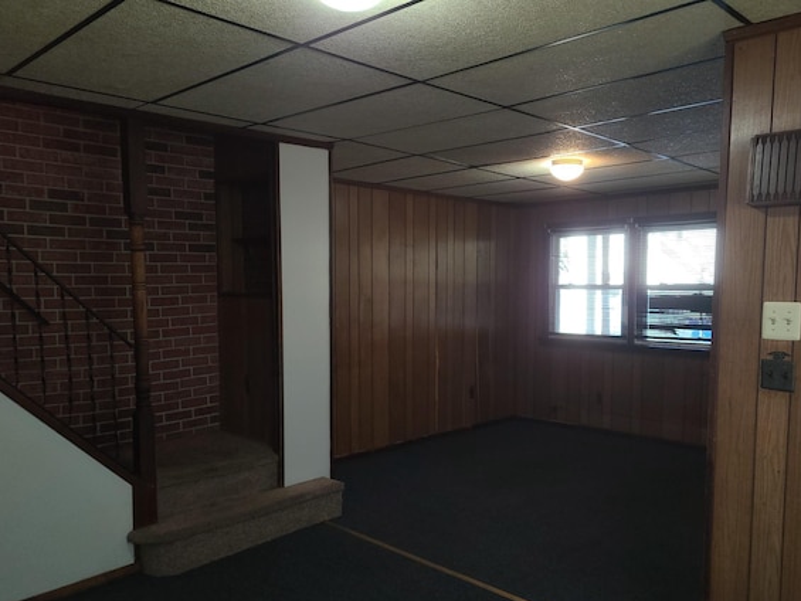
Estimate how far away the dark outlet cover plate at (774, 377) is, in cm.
204.3
